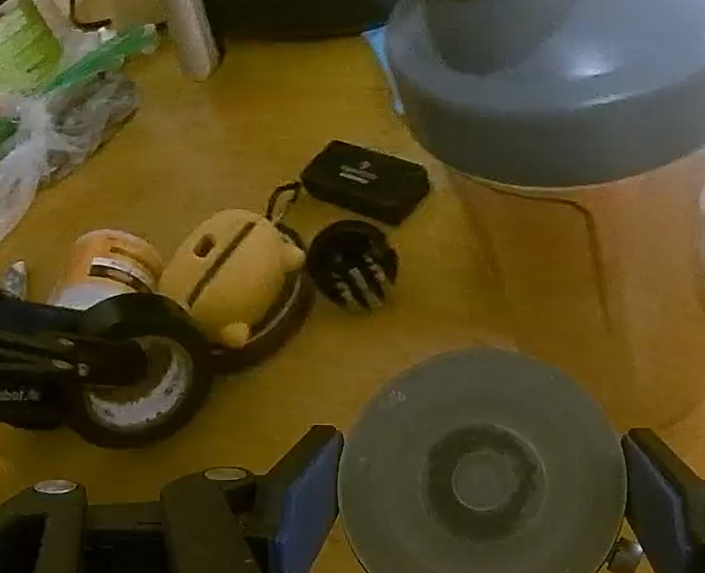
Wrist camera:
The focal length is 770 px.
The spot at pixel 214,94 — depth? approx. 0.553 m
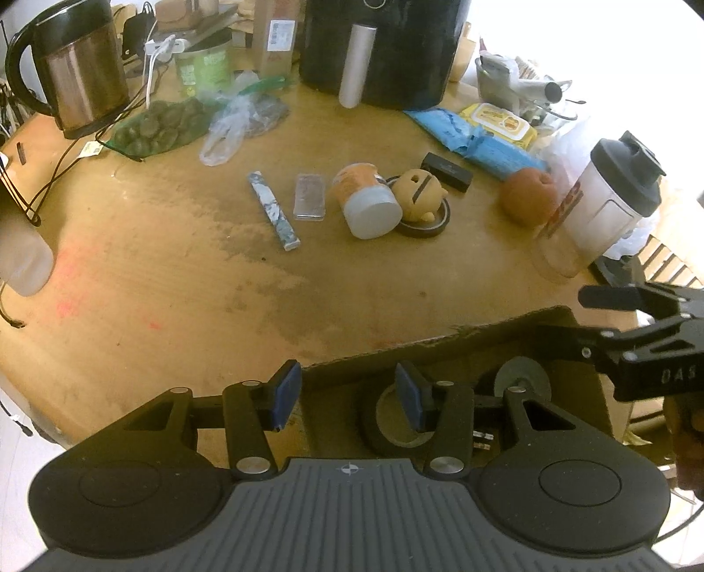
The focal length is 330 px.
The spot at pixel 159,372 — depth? approx. 0.244 m
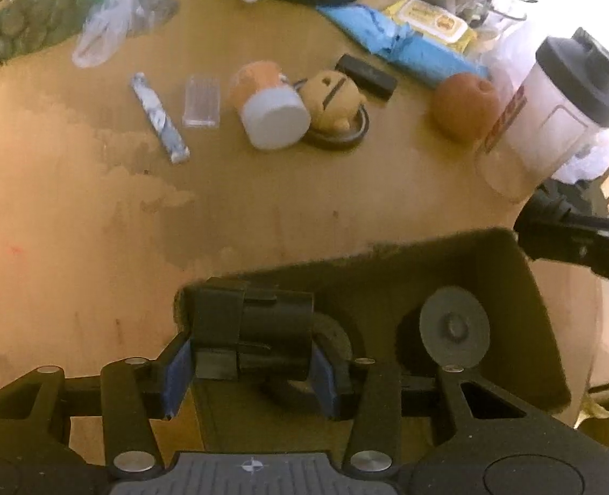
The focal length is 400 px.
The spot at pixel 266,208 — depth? approx. 0.318 m
